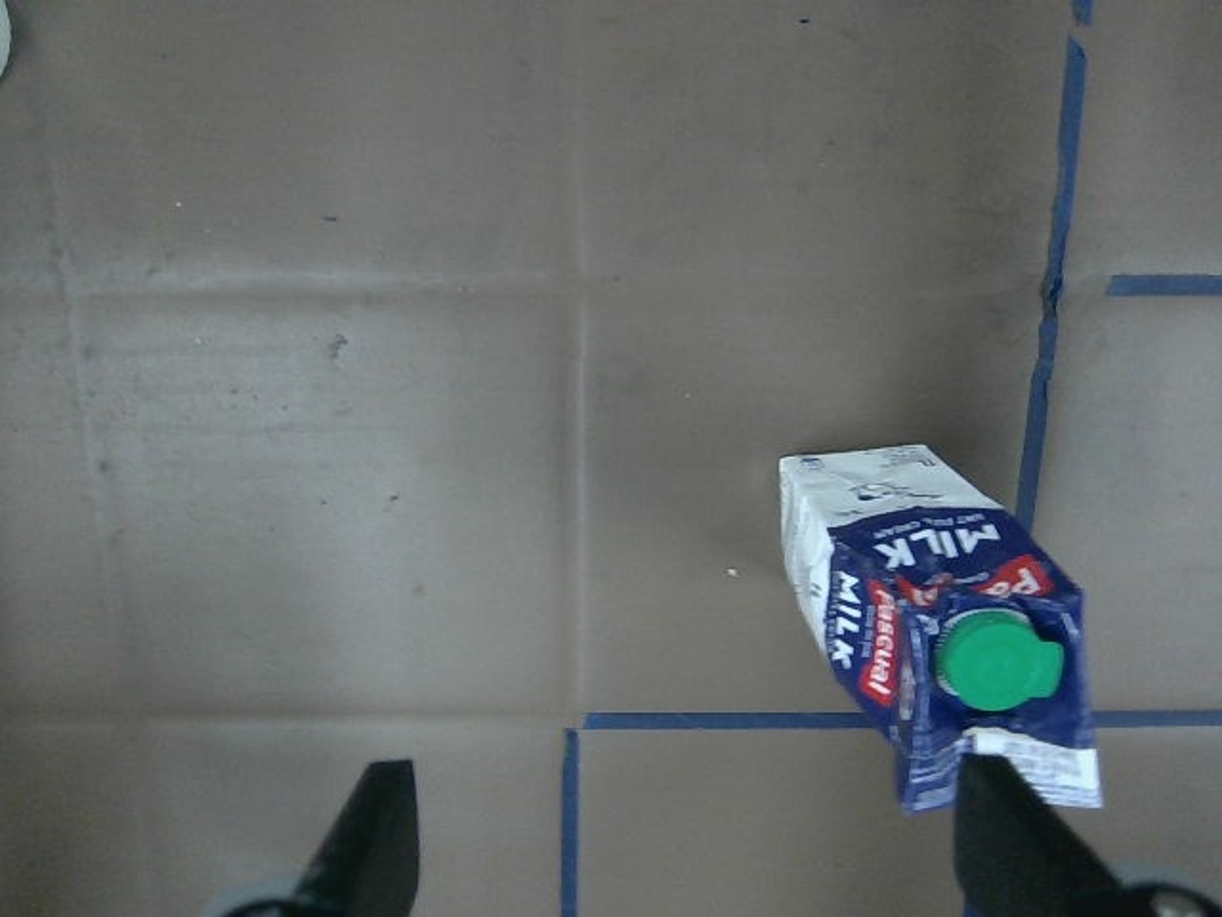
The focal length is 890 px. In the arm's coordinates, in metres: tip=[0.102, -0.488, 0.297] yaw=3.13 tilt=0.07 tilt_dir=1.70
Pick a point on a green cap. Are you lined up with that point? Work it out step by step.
Green cap: at (995, 660)
Spot straight below the gripper: (636, 472)
Error right in the picture ≈ 0.106 m
Error up in the picture ≈ -0.028 m
Picture right, in the arm's axes = (cos(yaw), sin(yaw)) = (cos(3.13), sin(3.13)) = (-1.000, 0.012)
Picture up, in the arm's axes = (-sin(yaw), cos(yaw)) = (-0.012, -1.000)
Move = error right × picture right + error up × picture up = 0.106 × (-1.000, 0.012) + (-0.028) × (-0.012, -1.000) = (-0.106, 0.029) m
Goal = tip + move = (0.102, -0.488) + (-0.106, 0.029) = (-0.004, -0.459) m
Distance to move = √((-0.106)² + 0.029²) = 0.110 m
Lined up (within 0.02 m)? 0.110 ≥ 0.02, so no
